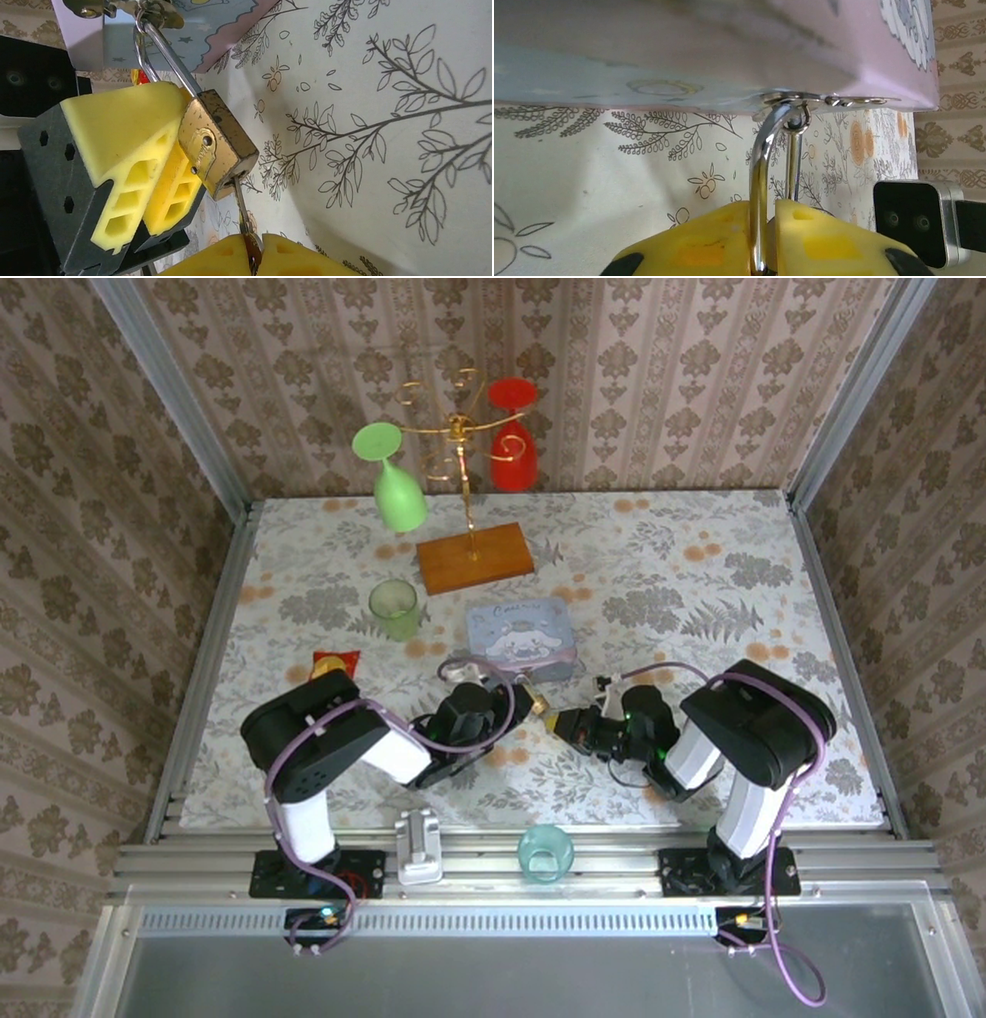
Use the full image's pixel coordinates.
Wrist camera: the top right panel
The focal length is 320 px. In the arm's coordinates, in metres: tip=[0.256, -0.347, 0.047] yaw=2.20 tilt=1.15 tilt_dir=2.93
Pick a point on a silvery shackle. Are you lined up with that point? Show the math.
Silvery shackle: at (760, 171)
Where the gripper would land, going straight down: (687, 209)
Gap right in the picture ≈ -0.013 m (measured parallel to the ground, though from here the point appears right of the landing spot)
Gap up in the picture ≈ 0.013 m
Picture right, in the arm's axes = (cos(yaw), sin(yaw)) = (cos(2.20), sin(2.20)) = (-0.589, 0.808)
Picture up, in the arm's axes = (-sin(yaw), cos(yaw)) = (-0.808, -0.589)
Move = gap right × picture right + gap up × picture up = -0.013 × (-0.589, 0.808) + 0.013 × (-0.808, -0.589) = (-0.003, -0.018) m
Goal = tip + move = (0.256, -0.347) + (-0.003, -0.018) = (0.253, -0.365) m
Length of the move = √((-0.003)² + (-0.018)²) = 0.018 m
Lined up (within 0.02 m)? 0.018 < 0.02, so yes
